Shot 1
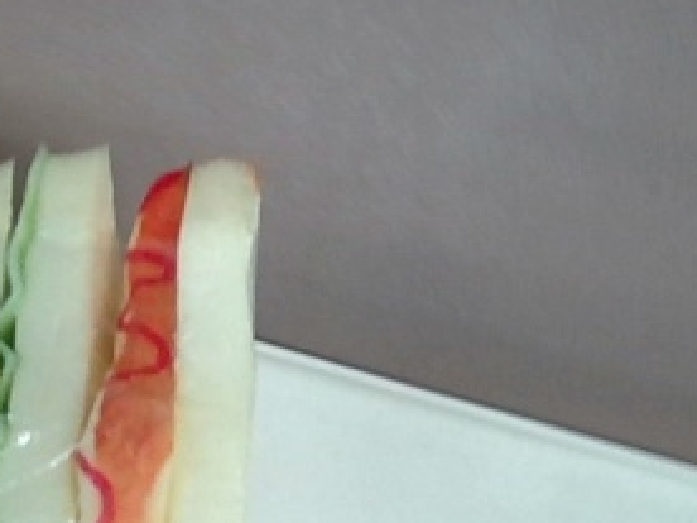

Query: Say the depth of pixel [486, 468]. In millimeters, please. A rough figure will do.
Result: 299 mm
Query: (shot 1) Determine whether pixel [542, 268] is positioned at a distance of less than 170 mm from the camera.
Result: no
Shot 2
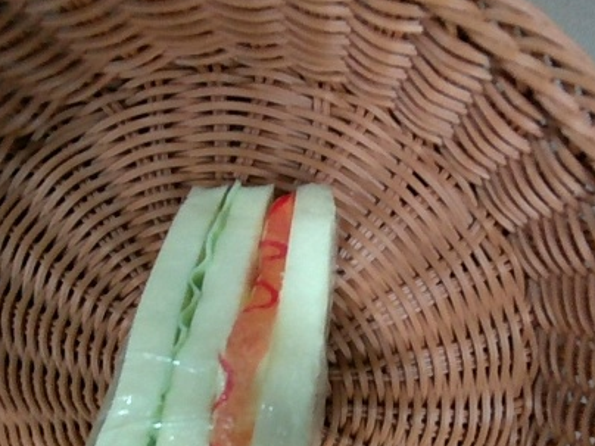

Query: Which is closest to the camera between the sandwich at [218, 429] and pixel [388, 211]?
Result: the sandwich at [218, 429]
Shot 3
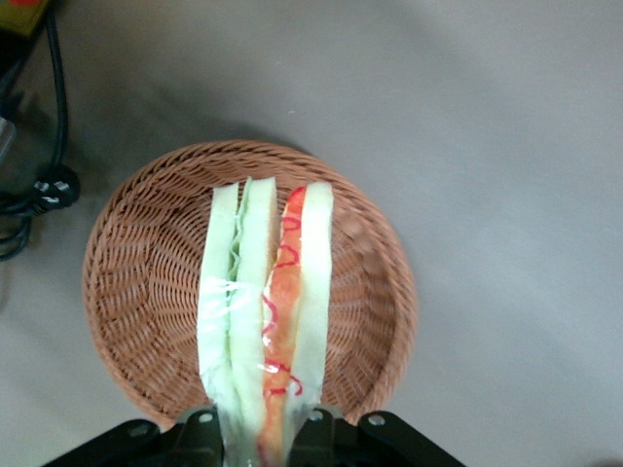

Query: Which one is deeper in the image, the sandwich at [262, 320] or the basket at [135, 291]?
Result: the basket
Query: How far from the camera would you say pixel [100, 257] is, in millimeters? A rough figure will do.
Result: 324 mm
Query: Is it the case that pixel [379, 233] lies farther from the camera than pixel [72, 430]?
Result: no
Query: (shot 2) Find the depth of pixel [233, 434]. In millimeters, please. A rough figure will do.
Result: 130 mm
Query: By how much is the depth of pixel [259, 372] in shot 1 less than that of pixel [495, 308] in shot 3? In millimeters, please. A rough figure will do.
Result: 79 mm
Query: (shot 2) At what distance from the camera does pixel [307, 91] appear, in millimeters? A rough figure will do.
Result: 185 mm
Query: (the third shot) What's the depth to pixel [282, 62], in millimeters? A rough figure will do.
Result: 328 mm
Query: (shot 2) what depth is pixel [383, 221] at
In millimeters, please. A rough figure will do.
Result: 191 mm
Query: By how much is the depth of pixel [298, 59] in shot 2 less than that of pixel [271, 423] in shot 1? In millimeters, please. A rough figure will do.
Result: 102 mm
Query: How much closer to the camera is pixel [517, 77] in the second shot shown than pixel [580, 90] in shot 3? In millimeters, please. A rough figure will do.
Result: 166 mm
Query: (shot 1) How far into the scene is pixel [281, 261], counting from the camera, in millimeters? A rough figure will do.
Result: 274 mm
